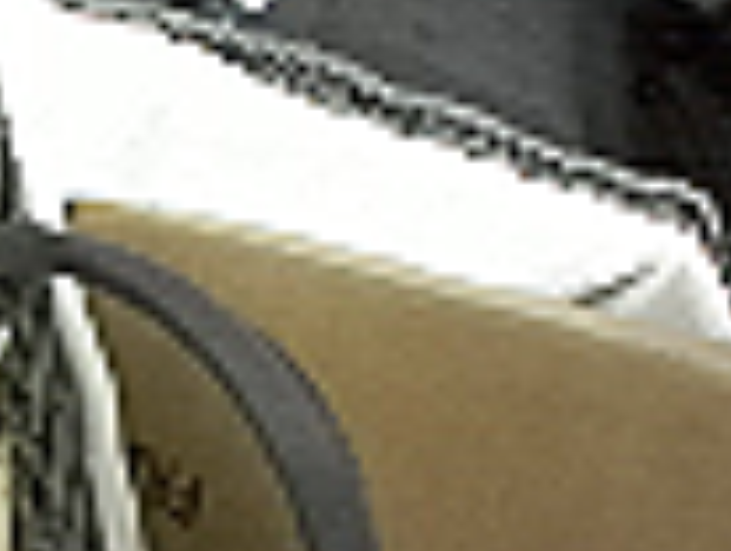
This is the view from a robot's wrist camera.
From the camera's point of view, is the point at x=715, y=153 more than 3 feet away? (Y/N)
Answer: Y.
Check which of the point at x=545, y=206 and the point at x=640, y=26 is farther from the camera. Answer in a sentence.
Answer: Ranking the point at x=545, y=206 and the point at x=640, y=26 by depth, the farther comes out as the point at x=640, y=26.
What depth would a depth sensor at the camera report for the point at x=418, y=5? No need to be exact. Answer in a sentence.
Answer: The camera depth at the point at x=418, y=5 is 5 feet.
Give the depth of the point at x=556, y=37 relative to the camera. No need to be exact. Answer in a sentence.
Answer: The depth of the point at x=556, y=37 is 6 feet.
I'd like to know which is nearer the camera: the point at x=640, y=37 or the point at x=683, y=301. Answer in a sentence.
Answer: The nearer to the camera, of the point at x=640, y=37 and the point at x=683, y=301, is the point at x=683, y=301.
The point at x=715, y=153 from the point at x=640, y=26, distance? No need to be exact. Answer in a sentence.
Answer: The actual distance between the point at x=715, y=153 and the point at x=640, y=26 is close to 1 foot.
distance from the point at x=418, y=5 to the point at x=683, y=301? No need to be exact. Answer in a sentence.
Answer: The direct distance between the point at x=418, y=5 and the point at x=683, y=301 works out to 4 feet.
